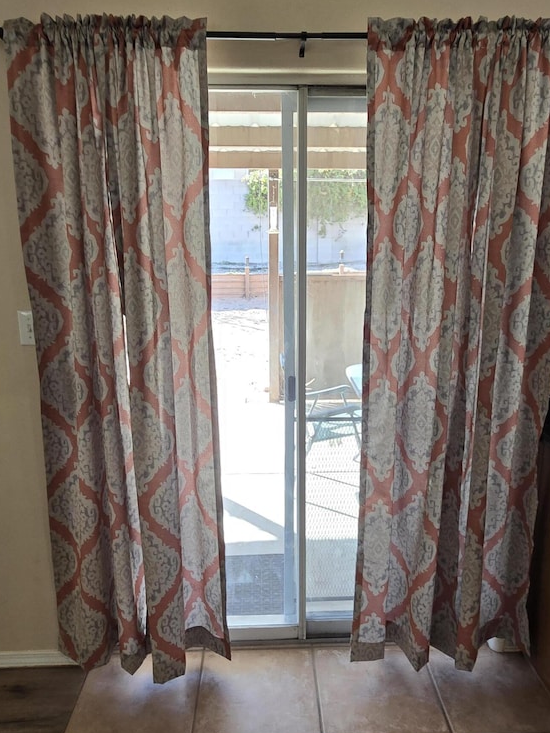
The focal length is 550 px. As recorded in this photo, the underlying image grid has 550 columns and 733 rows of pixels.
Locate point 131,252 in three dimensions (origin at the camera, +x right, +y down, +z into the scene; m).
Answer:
(-0.43, -0.34, 1.65)

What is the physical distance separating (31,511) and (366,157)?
165 cm

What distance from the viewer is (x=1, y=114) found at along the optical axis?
173cm

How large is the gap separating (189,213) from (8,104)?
2.16ft

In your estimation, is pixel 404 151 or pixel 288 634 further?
pixel 288 634

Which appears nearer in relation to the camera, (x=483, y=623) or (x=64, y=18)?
(x=64, y=18)

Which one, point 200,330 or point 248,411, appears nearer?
point 200,330

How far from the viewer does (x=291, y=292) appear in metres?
1.92

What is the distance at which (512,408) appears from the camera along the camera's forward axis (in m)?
1.74

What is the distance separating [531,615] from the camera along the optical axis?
6.55ft

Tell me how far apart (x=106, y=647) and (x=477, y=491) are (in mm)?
1389

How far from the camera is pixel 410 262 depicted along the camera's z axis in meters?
1.71

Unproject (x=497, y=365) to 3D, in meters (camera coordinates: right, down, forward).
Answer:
(0.71, 0.00, 1.73)

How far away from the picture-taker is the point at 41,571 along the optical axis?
6.62 feet

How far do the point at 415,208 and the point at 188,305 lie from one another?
0.76m

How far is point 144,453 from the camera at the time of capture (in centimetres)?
175

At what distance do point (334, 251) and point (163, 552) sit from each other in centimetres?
116

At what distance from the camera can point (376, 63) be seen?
1.58 metres

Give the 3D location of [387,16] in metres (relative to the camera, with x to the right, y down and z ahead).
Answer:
(0.35, -1.07, 1.69)

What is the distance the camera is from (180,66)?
5.22 ft

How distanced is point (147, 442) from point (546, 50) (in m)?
1.67
